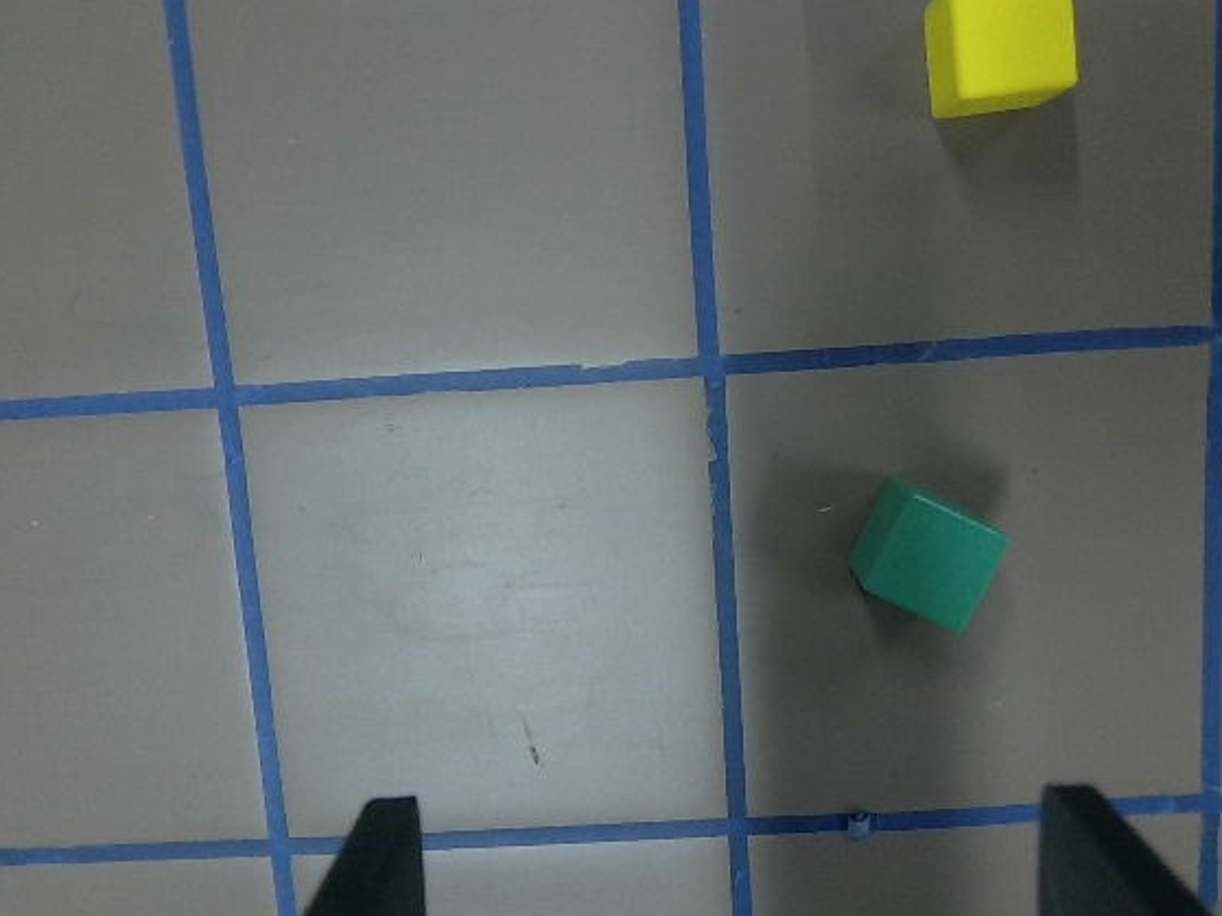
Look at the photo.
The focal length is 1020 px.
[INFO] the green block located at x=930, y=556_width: 7 cm
